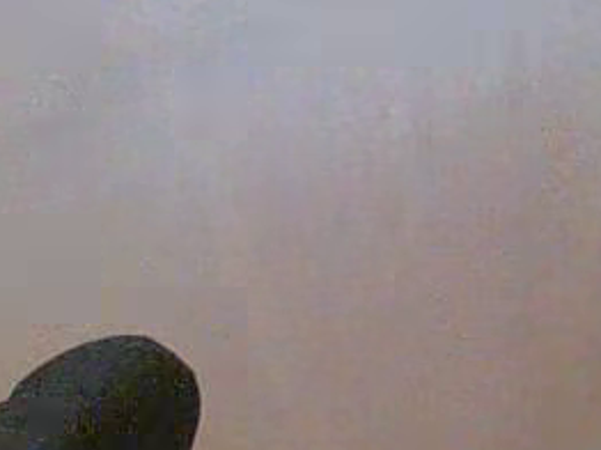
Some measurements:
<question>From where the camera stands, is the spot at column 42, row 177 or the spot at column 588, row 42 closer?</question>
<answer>spot at column 42, row 177</answer>
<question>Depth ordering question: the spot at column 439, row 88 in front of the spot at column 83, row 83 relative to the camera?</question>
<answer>No.</answer>
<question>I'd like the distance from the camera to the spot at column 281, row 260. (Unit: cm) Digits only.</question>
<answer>35.8</answer>
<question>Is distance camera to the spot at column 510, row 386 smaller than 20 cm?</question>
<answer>No.</answer>
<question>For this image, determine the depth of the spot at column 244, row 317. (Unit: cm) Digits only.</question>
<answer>36.6</answer>
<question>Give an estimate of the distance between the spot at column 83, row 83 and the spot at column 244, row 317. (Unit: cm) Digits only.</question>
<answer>12.3</answer>
